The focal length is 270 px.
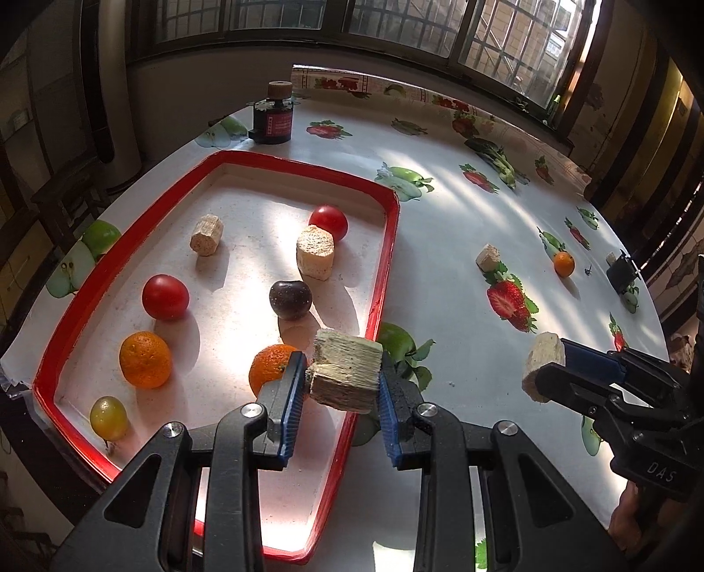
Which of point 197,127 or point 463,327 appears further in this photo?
point 197,127

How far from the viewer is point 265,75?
1.072m

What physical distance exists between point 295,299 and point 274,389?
3.21 inches

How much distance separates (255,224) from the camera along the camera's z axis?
0.768 feet

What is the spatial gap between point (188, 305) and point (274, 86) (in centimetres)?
29.7

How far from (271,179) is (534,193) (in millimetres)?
519

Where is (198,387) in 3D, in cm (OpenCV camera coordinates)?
(-8.6, 6.1, 14.4)

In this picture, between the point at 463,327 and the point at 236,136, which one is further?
the point at 236,136

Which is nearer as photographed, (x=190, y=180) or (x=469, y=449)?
(x=469, y=449)

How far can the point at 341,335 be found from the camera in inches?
4.42

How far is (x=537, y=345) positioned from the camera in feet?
0.420

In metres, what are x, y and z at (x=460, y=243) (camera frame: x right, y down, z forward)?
(0.134, -0.049, 0.273)

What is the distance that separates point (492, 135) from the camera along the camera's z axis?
0.521 m

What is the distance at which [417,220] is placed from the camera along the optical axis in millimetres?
282

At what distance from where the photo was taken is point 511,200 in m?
0.377

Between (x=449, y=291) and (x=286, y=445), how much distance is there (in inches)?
7.90

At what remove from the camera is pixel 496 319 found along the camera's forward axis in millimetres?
219

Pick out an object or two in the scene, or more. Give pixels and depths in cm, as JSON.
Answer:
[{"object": "red tray", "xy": [387, 246], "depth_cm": 21.6}, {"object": "dark plum", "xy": [291, 300], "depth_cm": 16.9}, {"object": "dark jar", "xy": [274, 115], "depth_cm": 30.7}]
